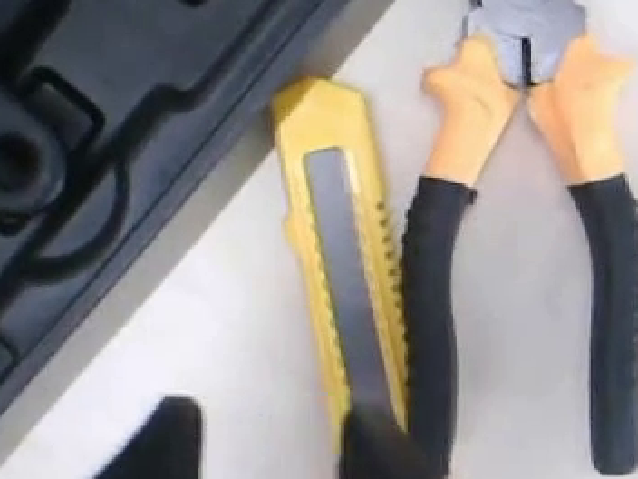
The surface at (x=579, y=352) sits 0.221 meters from the camera.
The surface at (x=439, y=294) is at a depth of 0.205 meters.
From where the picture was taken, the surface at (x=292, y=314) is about 0.218 meters away.
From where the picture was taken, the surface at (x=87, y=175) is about 0.197 meters away.
